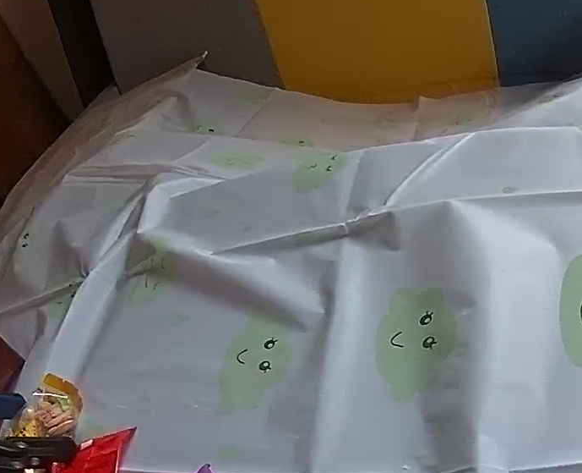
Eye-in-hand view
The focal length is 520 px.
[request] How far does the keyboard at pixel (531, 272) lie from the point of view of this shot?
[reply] Not in view.
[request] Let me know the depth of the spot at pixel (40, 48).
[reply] 139.4 centimeters.
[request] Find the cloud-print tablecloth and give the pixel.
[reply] (499, 294)
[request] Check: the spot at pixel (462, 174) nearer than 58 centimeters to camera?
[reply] Yes.
